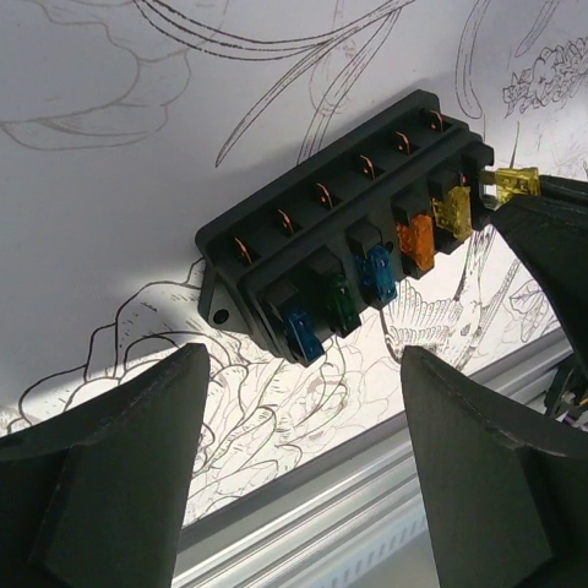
Check whether the end effector's approach axis comes within 1 centimeter of the fuse box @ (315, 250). True or false? -> False.
On which side, left or right, of the fingers is the yellow fuse @ (451, 213)? -> Relative to the gripper, the yellow fuse @ (451, 213) is on the right.
What's the depth of the fuse box in this frame? Report lengths in cm. -> From where the picture was taken, the fuse box is about 13.5 centimeters away.
What's the remaining forward stroke to the yellow fuse @ (451, 213)? Report lengths in cm. -> Depth-wise, along the approach, the yellow fuse @ (451, 213) lies in front of the fingers by 3.6 centimeters.
